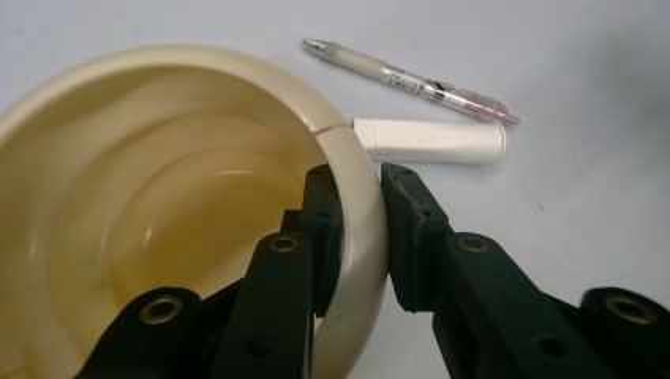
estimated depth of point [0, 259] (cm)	10.8
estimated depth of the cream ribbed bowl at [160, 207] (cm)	16.7
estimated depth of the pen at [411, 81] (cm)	22.0
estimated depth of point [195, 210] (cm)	17.0
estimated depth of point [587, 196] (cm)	22.6
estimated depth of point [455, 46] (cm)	23.9
